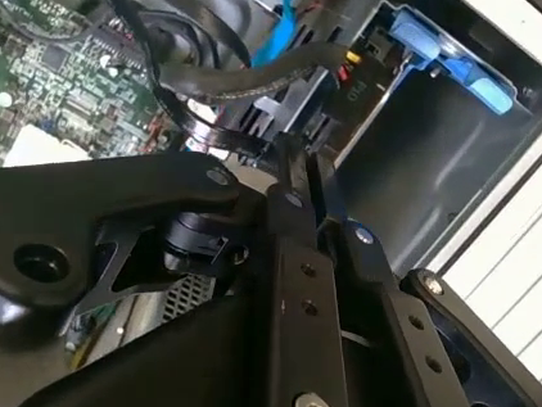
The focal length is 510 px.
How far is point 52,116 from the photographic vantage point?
0.301 m

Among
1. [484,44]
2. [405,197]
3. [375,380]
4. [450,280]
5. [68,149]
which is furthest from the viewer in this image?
[450,280]

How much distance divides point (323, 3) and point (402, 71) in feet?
0.153

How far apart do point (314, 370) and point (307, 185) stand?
72 mm

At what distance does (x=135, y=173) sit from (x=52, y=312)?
38 mm

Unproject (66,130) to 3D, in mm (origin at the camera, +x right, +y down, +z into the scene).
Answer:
(-123, -44, 305)

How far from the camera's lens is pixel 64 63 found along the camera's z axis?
288 millimetres

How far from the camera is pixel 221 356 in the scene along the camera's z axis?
7.8 centimetres

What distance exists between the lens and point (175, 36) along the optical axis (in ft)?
0.953

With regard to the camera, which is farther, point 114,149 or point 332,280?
point 114,149

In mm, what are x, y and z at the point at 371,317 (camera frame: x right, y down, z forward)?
(19, 22, 98)

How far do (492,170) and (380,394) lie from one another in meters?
0.124

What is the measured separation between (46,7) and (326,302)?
260 millimetres

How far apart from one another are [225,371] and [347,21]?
0.134 meters

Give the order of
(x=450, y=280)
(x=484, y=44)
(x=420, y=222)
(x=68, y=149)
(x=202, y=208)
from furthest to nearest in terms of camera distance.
(x=450, y=280), (x=68, y=149), (x=420, y=222), (x=484, y=44), (x=202, y=208)

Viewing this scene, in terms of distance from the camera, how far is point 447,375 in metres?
0.084

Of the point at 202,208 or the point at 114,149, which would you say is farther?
the point at 114,149

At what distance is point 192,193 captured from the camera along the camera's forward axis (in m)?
0.105

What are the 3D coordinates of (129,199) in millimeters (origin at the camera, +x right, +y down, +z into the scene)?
(-26, -1, 93)

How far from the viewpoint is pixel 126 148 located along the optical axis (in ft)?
1.020

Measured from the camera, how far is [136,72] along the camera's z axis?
0.292 metres

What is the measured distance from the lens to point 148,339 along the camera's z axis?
2.97 inches
